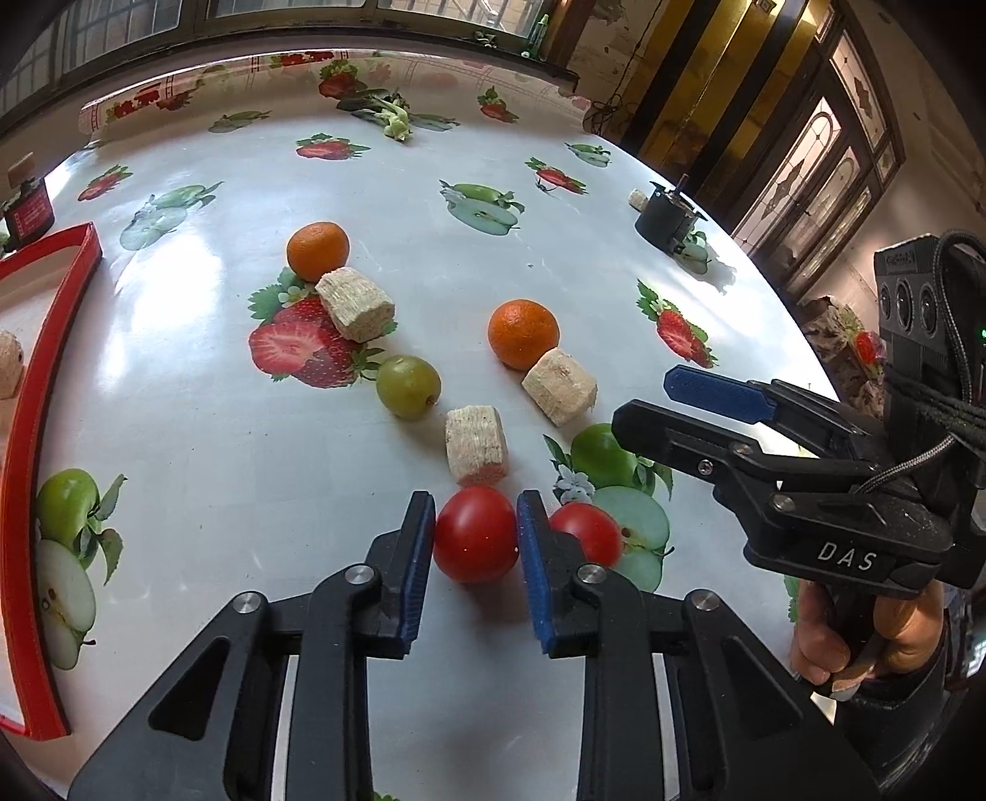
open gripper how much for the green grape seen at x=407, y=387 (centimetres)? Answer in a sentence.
The width of the green grape seen at x=407, y=387 is 2.8 cm.
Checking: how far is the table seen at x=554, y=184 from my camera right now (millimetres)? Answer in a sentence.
In camera coordinates, the table seen at x=554, y=184 has a depth of 375 mm.
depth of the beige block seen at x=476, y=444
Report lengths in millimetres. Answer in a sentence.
Along the camera's viewing axis, the beige block seen at x=476, y=444 is 140 mm out.
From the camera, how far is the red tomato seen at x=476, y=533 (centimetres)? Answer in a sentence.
The distance from the camera to the red tomato seen at x=476, y=533 is 11.6 cm.
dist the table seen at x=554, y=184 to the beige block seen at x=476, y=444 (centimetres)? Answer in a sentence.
Taking depth into account, the table seen at x=554, y=184 and the beige block seen at x=476, y=444 are 36.6 cm apart.
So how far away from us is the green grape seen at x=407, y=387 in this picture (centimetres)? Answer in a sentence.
From the lens, the green grape seen at x=407, y=387 is about 14.8 cm away.
